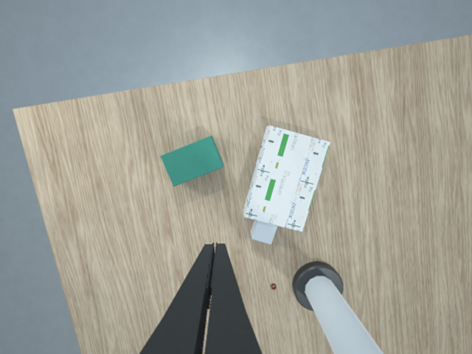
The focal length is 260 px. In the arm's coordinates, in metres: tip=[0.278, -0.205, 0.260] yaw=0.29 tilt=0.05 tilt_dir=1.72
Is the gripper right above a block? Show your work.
Block: at (192, 161)
Spot straight below the gripper: (225, 171)
Gap right in the picture ≈ -0.049 m
Gap up in the picture ≈ 0.023 m
Picture right, in the arm's axes = (cos(yaw), sin(yaw)) = (cos(0.29), sin(0.29)) = (0.958, 0.286)
Picture up, in the arm's axes = (-sin(yaw), cos(yaw)) = (-0.286, 0.958)
Move = gap right · picture right + gap up · picture up = -0.049 · (0.958, 0.286) + 0.023 · (-0.286, 0.958) = (-0.054, 0.008) m
New position = tip + move = (0.278, -0.205) + (-0.054, 0.008) = (0.224, -0.197) m
Length of the move = √((-0.054)² + 0.008²) = 0.055 m
Lined up (within 0.02 m)? 0.055 ≥ 0.02, so no
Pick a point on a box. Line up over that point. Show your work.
Box: at (285, 178)
Spot straight below the gripper: (225, 171)
Gap right in the picture ≈ 0.096 m
Gap up in the picture ≈ -0.011 m
Picture right, in the arm's axes = (cos(yaw), sin(yaw)) = (cos(0.29), sin(0.29)) = (0.958, 0.286)
Picture up, in the arm's axes = (-sin(yaw), cos(yaw)) = (-0.286, 0.958)
Move = gap right · picture right + gap up · picture up = 0.096 · (0.958, 0.286) + (-0.011) · (-0.286, 0.958) = (0.095, 0.017) m
New position = tip + move = (0.278, -0.205) + (0.095, 0.017) = (0.373, -0.188) m
Length of the move = √(0.095² + 0.017²) = 0.097 m
Lined up already (within 0.02 m)? 0.097 ≥ 0.02, so no
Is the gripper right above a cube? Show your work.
Cube: at (263, 231)
Spot straight below the gripper: (225, 171)
Gap right in the picture ≈ 0.059 m
Gap up in the picture ≈ -0.102 m
Picture right, in the arm's axes = (cos(yaw), sin(yaw)) = (cos(0.29), sin(0.29)) = (0.958, 0.286)
Picture up, in the arm's axes = (-sin(yaw), cos(yaw)) = (-0.286, 0.958)
Move = gap right · picture right + gap up · picture up = 0.059 · (0.958, 0.286) + (-0.102) · (-0.286, 0.958) = (0.086, -0.081) m
New position = tip + move = (0.278, -0.205) + (0.086, -0.081) = (0.364, -0.286) m
Length of the move = √(0.086² + (-0.081)²) = 0.118 m
Lined up (within 0.02 m)? 0.118 ≥ 0.02, so no
